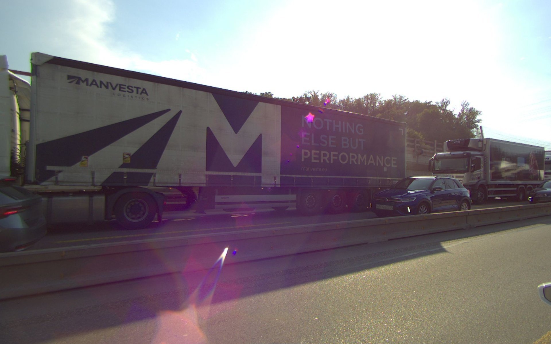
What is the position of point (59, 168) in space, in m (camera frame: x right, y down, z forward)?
(-5.09, -0.13, 6.61)

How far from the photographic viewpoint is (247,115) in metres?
9.18

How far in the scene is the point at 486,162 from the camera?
1663 centimetres

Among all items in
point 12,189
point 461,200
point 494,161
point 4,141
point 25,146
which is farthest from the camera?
point 494,161

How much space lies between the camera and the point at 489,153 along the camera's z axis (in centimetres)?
1707

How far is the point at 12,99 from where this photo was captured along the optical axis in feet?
20.3

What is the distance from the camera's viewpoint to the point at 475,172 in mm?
16519

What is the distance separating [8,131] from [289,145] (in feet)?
24.2

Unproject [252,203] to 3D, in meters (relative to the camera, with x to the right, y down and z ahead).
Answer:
(-0.83, 0.92, 9.26)

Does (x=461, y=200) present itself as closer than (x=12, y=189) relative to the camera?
No

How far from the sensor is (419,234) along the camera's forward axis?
278 inches

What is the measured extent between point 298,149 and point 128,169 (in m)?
5.47

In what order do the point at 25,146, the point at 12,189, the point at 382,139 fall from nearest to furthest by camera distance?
the point at 12,189
the point at 25,146
the point at 382,139

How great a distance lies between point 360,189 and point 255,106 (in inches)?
225

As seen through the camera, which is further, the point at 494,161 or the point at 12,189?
the point at 494,161

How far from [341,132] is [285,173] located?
3.05 meters

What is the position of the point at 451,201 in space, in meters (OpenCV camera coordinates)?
(6.27, 0.93, 10.18)

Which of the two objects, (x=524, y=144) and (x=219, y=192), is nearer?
(x=219, y=192)

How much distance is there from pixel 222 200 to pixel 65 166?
420cm

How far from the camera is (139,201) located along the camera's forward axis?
767 centimetres

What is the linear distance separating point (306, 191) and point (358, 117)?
398 cm

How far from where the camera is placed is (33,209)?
4.10 meters

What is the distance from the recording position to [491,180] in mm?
17220
